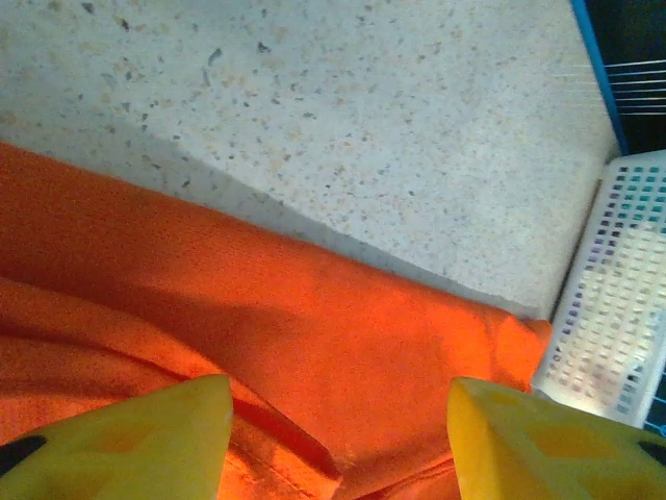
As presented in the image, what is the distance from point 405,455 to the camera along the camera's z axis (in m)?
0.269

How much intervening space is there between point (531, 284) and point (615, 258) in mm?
116

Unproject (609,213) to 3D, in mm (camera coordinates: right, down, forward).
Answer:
(306, -40, 444)

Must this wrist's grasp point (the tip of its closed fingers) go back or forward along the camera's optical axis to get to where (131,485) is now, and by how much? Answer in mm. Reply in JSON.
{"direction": "back", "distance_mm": 40}

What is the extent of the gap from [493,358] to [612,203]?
0.823ft

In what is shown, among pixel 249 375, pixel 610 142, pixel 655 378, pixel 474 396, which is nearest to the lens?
pixel 474 396

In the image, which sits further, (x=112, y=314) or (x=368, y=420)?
(x=368, y=420)

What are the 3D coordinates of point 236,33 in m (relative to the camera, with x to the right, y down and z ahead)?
(-0.031, -0.069, 0.129)

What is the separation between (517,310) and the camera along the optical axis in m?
0.380

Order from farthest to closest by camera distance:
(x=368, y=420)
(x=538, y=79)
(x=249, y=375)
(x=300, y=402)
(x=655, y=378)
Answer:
(x=655, y=378), (x=538, y=79), (x=368, y=420), (x=300, y=402), (x=249, y=375)

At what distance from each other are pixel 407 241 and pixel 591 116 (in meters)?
0.299

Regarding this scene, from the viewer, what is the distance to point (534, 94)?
29.2 centimetres

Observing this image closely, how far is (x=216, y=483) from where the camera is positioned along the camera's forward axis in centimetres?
8.5

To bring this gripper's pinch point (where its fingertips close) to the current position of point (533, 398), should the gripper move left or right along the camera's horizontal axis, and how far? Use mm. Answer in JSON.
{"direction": "right", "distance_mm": 37}

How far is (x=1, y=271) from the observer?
97mm

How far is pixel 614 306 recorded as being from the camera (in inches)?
16.23

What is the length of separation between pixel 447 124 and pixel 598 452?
192mm

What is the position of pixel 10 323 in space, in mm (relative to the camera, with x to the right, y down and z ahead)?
(-78, 18, 98)

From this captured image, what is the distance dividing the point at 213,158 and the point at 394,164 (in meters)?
0.097

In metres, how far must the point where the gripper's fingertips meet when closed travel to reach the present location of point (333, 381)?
0.115

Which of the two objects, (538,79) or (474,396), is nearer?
(474,396)

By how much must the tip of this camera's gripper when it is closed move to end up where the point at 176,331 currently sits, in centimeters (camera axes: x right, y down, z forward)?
(-5.2, -0.8, 3.8)

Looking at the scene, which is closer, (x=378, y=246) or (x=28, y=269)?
(x=28, y=269)

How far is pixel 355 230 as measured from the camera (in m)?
0.192

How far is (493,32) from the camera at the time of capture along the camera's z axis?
0.769 feet

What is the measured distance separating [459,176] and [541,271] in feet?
0.696

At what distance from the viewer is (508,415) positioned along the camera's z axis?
0.233 feet
